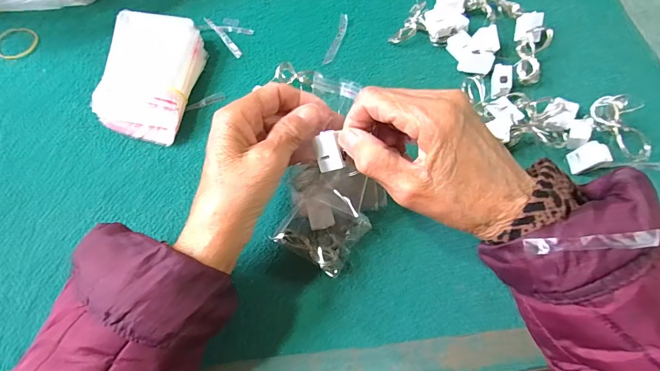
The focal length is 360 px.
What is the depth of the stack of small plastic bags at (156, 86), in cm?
34.2
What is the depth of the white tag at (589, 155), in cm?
30.0
